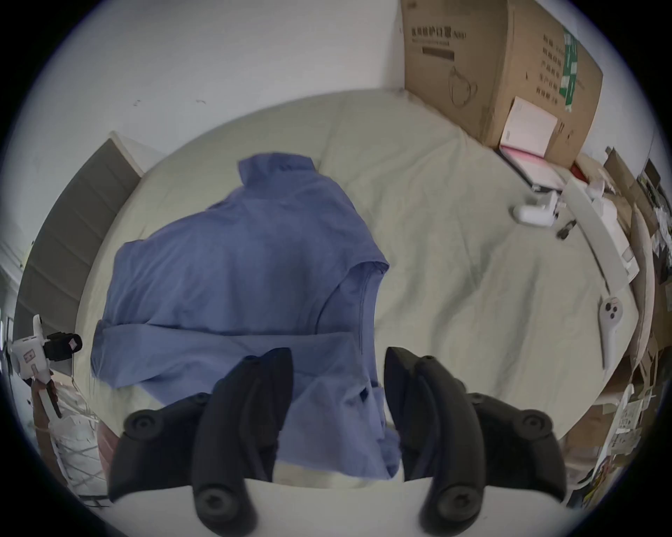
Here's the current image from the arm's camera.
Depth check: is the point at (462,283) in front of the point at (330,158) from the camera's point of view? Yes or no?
Yes

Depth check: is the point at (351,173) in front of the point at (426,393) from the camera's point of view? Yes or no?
No

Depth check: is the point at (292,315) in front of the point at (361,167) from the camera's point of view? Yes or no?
Yes

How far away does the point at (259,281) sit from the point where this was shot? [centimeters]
22.6cm

